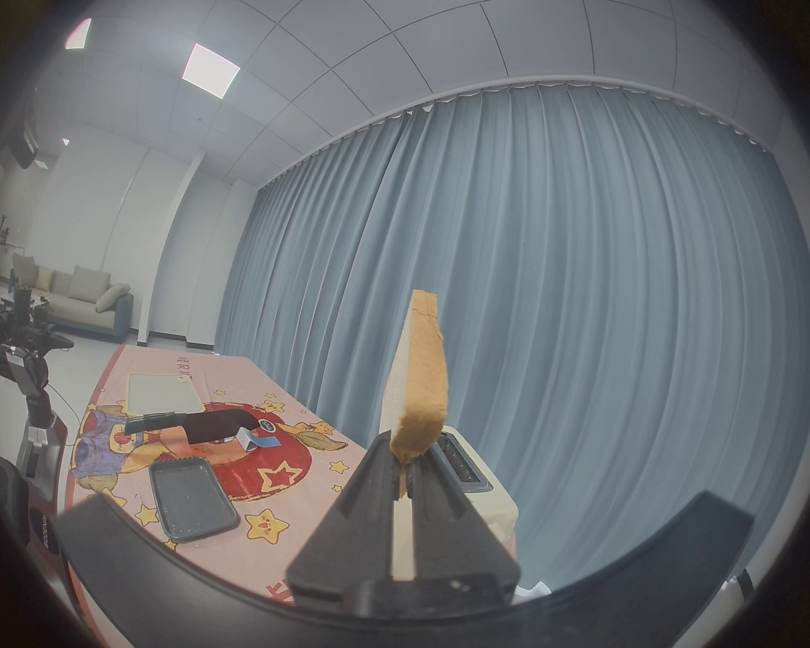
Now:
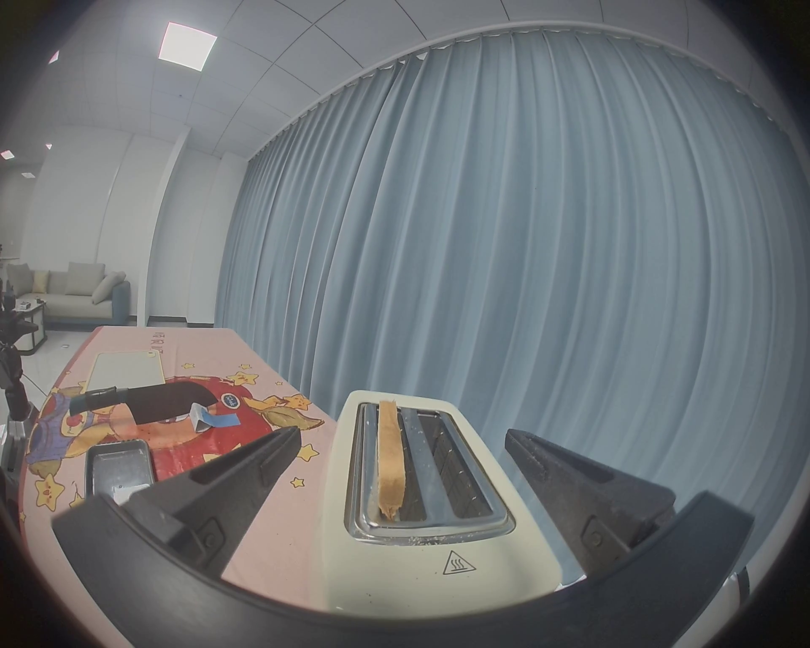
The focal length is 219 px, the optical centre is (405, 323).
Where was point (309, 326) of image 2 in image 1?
[317, 356]
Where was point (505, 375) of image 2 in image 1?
[496, 406]
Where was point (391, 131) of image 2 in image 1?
[399, 180]
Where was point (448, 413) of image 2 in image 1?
[451, 433]
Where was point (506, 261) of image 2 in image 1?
[497, 308]
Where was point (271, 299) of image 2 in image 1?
[279, 327]
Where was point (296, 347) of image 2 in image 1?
[303, 375]
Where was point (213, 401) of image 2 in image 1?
[255, 426]
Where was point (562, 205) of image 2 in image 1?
[547, 260]
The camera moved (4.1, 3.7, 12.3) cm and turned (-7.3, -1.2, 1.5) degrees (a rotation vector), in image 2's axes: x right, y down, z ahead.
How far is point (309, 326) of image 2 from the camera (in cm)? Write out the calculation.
Same point in image 1: (317, 356)
Lens distortion: small
Without the rotation = (317, 356) rotated by (7.3, 1.2, -1.5) degrees = (324, 330)
Parallax in x = 324 - 309 = 15 px
Pixels from centre = 324 - 405 = -81 px
Depth = (focal length * move right - pixels from centre * move ahead) / parallax = (219 * 4.1 - (-81) * 12.3) / 15 = (897.9 - (-996.3)) / 15 = 1894.2 / 15 = 126.3 cm
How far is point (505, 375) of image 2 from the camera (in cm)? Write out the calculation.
Same point in image 1: (496, 406)
Lens distortion: small
Without the rotation = (496, 406) rotated by (7.3, 1.2, -1.5) degrees = (500, 374)
Parallax in x = 500 - 505 = -5 px, too small to triangulate
Depth ≈ 71.1 cm
